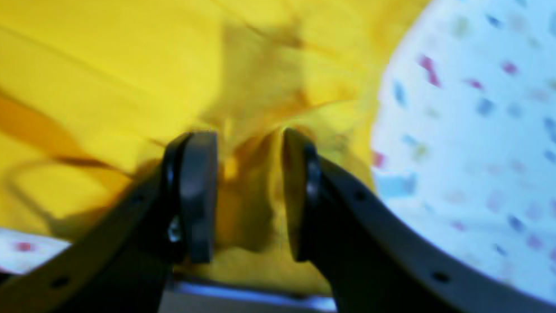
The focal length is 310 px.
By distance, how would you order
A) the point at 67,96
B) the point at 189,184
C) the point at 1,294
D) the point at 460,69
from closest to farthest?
1. the point at 1,294
2. the point at 189,184
3. the point at 67,96
4. the point at 460,69

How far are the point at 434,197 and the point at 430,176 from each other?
1.3 centimetres

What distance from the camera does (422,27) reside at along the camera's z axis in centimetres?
17.7

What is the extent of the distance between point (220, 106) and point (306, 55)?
0.155ft

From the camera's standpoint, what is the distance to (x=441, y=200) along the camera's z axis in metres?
0.20

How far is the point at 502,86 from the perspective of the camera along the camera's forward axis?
200 millimetres

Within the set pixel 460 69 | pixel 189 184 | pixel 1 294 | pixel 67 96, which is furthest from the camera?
pixel 460 69

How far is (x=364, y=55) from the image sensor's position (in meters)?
0.16

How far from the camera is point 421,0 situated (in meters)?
0.17

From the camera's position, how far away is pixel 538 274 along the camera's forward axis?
23.3 centimetres

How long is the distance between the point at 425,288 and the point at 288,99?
0.10 metres

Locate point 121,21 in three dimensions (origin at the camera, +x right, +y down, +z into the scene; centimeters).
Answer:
(-6.6, -5.7, 12.3)

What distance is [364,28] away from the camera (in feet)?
0.52

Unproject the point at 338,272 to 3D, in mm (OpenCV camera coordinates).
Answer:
(16, 31, 84)

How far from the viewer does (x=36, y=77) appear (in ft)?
0.37

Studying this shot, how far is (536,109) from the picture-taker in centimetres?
21.2

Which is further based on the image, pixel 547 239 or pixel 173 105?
pixel 547 239

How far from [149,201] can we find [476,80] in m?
0.20

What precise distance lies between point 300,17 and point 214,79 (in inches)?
1.96

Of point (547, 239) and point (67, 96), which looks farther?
point (547, 239)

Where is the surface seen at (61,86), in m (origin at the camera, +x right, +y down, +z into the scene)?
(-0.087, -0.028, 0.115)

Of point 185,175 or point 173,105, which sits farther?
point 173,105

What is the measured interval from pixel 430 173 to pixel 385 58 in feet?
0.24
